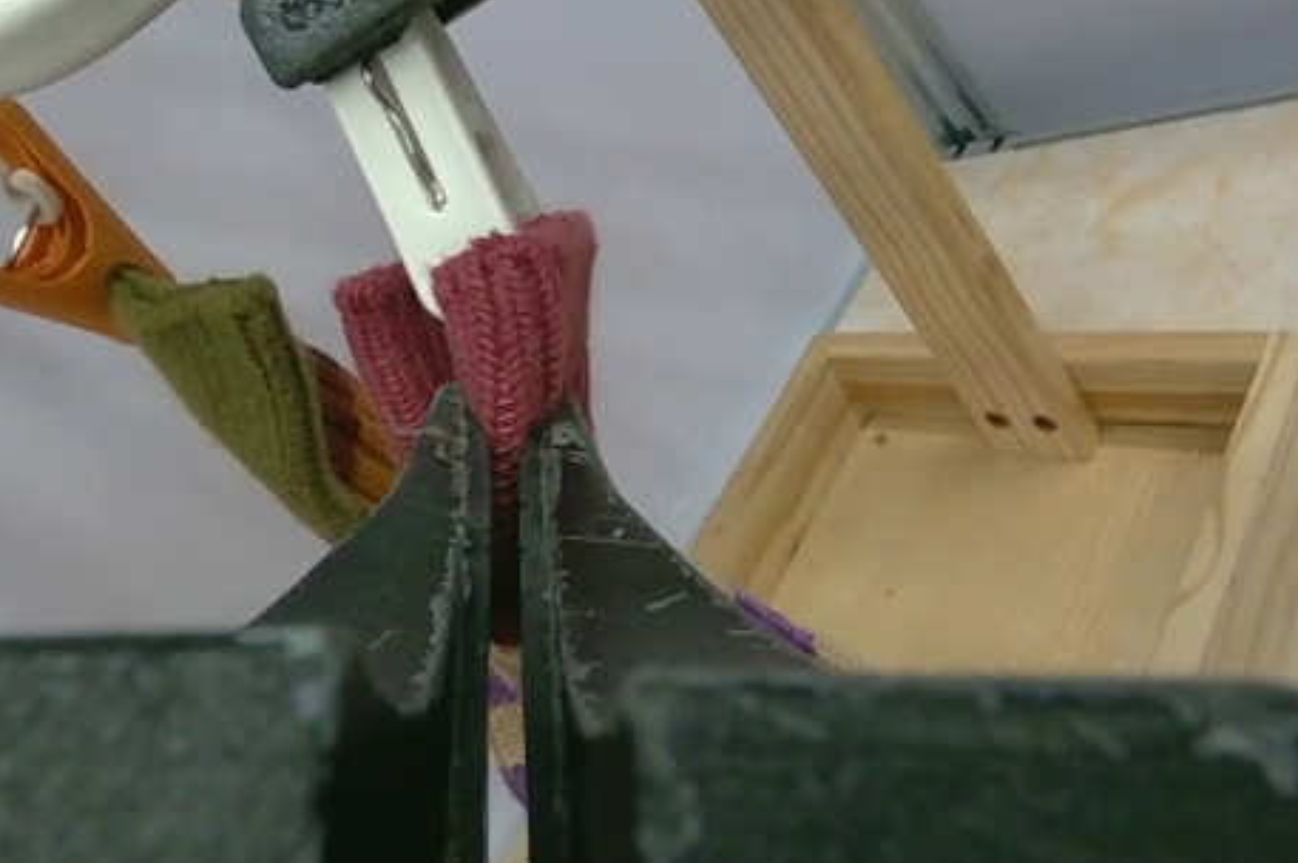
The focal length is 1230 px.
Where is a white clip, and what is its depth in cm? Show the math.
Location: (416, 117)
Endpoints: (373, 193), (497, 130)
Size in the image = √((497 − 373)² + (193 − 130)²) = 139 px
Physical size ≈ 1.7 cm
Distance from the camera = focal length × physical size ÷ size in the image = 1230 × 1.7 ÷ 139 = 15.0 cm
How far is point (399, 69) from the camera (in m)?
0.156
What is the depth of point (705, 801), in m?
0.032
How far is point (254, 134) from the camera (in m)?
0.612
